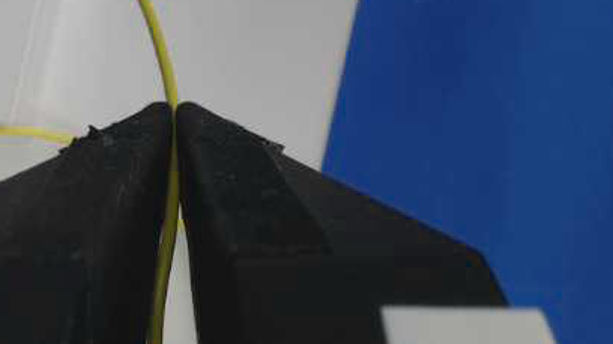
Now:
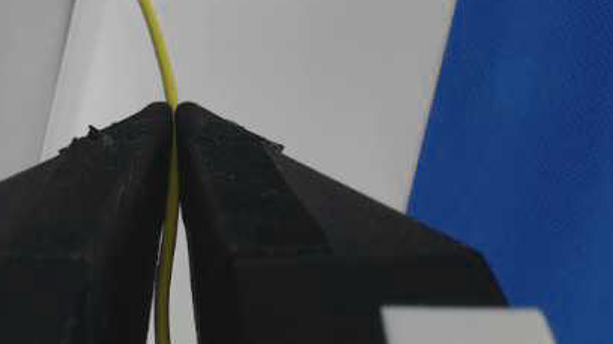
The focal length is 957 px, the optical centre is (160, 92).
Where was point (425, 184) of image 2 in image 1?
out of view
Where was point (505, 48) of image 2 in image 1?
out of view
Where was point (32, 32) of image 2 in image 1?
out of view
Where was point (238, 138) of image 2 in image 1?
on the gripper
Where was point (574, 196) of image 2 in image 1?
out of view
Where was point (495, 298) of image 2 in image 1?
on the gripper
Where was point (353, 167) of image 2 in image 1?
out of view
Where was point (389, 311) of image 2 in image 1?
on the gripper
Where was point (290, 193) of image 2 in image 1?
on the gripper
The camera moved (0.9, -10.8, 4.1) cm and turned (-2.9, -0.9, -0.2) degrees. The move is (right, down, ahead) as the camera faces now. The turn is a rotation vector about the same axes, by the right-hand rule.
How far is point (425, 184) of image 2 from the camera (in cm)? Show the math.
Same point in image 1: out of view, so can't triangulate
Depth ≈ 23.2 cm
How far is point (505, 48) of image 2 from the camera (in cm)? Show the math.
Same point in image 1: out of view, so can't triangulate
Depth ≈ 22.9 cm
